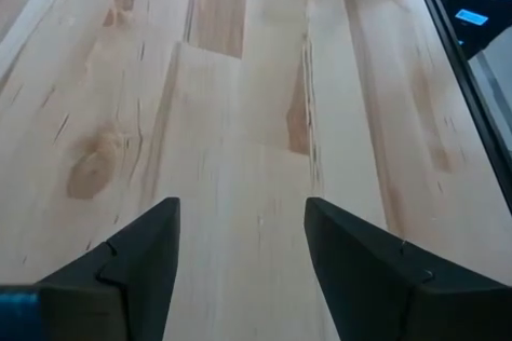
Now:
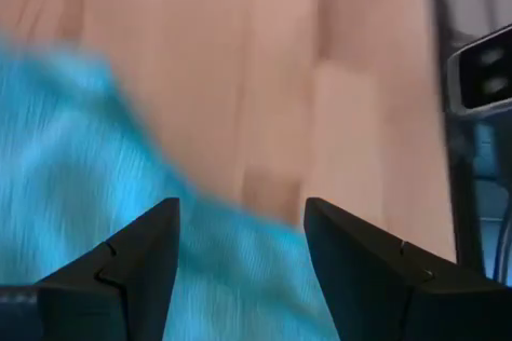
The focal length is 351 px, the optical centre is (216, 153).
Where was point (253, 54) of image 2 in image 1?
hidden
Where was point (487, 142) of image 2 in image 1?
out of view
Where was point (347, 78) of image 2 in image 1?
hidden
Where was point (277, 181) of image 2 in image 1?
out of view
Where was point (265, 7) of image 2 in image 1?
hidden
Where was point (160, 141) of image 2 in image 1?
out of view
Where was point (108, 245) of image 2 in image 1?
on the gripper
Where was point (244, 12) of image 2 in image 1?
hidden
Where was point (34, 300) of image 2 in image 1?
on the gripper
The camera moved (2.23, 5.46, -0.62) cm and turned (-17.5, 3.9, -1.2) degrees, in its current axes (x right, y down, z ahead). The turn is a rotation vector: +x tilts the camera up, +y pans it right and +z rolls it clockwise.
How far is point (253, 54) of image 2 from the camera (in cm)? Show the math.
In image 1: hidden, so can't triangulate
Depth by eye ~ 18.4 cm
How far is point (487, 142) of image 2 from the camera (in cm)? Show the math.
In image 1: out of view, so can't triangulate
Depth by eye ~ 21.5 cm
